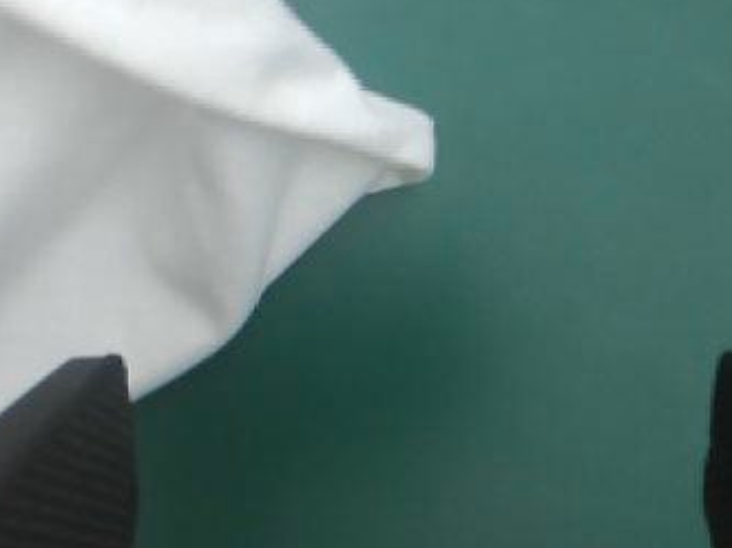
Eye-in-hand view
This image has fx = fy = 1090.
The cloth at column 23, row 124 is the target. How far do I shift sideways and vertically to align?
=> Left: 6.1 cm, up: 1.6 cm
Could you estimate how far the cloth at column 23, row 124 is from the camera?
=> About 17.2 cm
